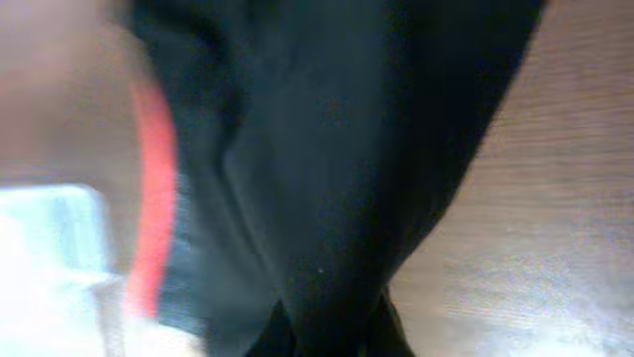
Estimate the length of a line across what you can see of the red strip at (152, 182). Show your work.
Actual size ≈ 15.7 cm
Edges: (150, 316), (155, 87)
Apparent size = sqrt((155 - 150)^2 + (316 - 87)^2) = 229 px
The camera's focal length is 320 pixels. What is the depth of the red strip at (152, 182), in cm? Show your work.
Depth = focal length * actual size / apparent size = 320 * 15.7 / 229 = 21.9 cm
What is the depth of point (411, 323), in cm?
15.0
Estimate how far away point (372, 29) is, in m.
0.136
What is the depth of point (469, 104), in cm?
12.7
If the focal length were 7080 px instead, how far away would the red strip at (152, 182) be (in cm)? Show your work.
Depth = focal length * actual size / apparent size = 7080 * 15.7 / 229 = 485.4 cm
